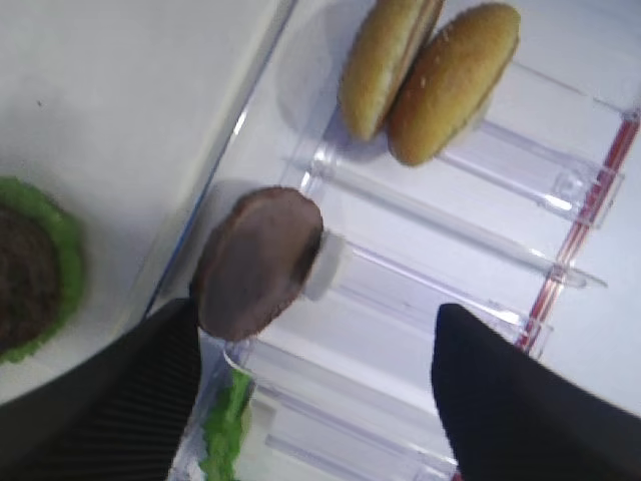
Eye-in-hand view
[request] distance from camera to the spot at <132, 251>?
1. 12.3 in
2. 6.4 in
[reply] 1. 12.3 in
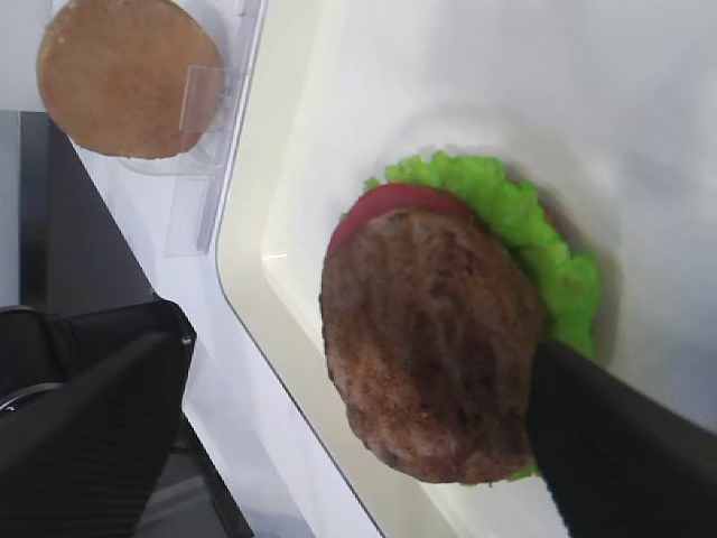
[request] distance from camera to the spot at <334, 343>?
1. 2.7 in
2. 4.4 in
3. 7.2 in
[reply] 3. 7.2 in
